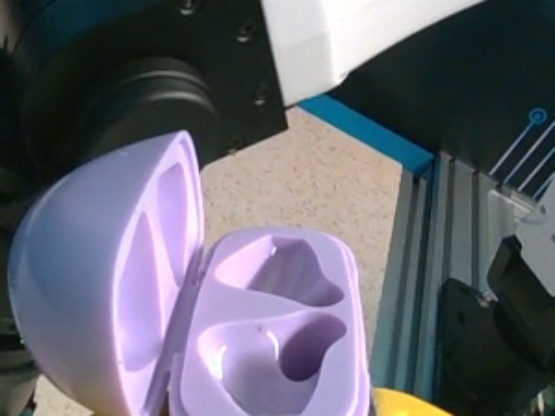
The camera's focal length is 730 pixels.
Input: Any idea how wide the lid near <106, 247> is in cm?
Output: 2.0 centimetres
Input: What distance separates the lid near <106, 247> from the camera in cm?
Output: 6.9 centimetres from the camera.
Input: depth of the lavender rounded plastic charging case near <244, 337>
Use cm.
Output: It's about 7.8 centimetres away.
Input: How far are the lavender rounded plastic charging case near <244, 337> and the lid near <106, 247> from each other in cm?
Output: Straight line: 1.9 centimetres.
